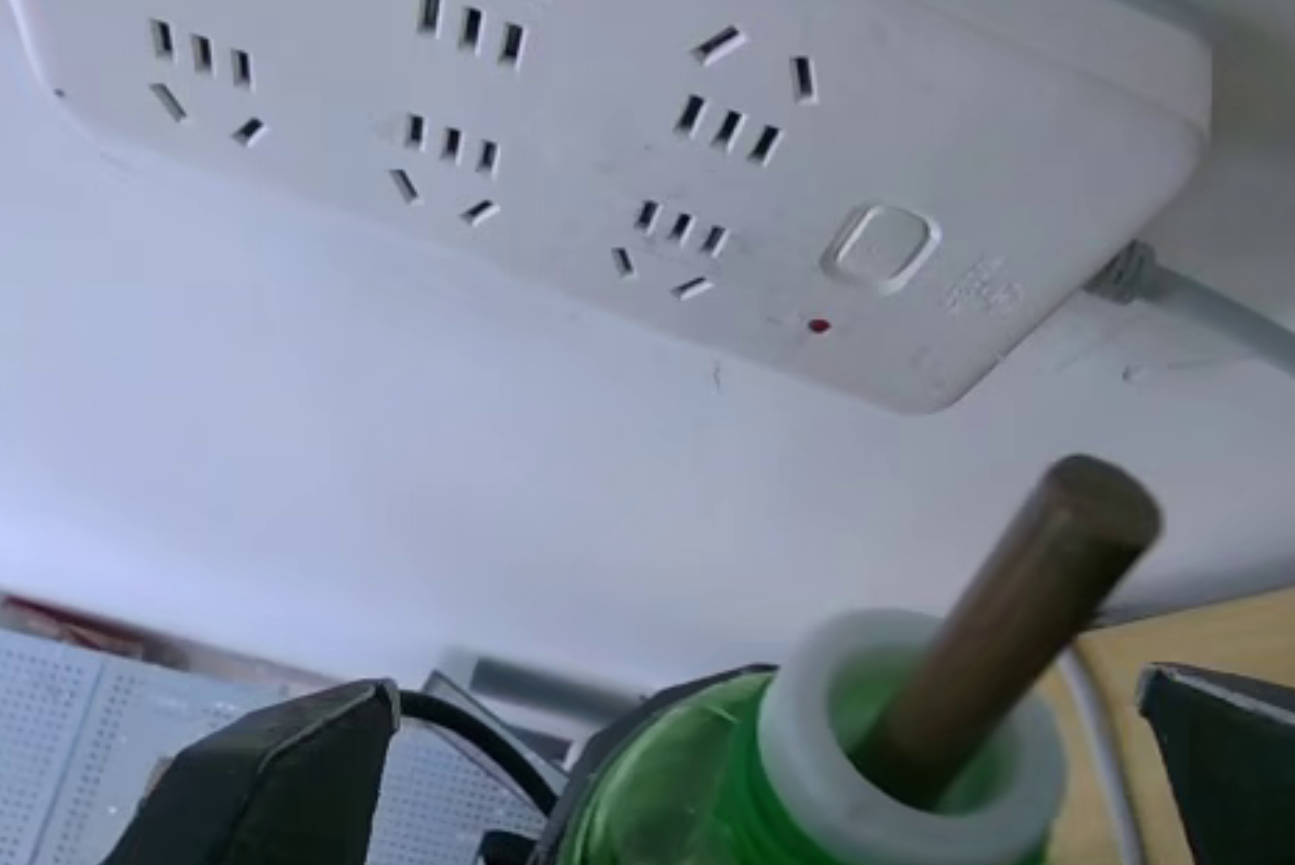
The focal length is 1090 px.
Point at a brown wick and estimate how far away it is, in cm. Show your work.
Location: (1012, 627)
Edges: (886, 792), (1124, 474)
Apparent size = √((1124 − 886)² + (792 − 474)²) = 397 px
Actual size ≈ 2.7 cm
Distance = focal length × actual size / apparent size = 1090 × 2.7 / 397 = 7.4 cm
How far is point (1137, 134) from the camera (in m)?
0.162
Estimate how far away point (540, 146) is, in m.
0.181
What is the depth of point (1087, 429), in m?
0.309
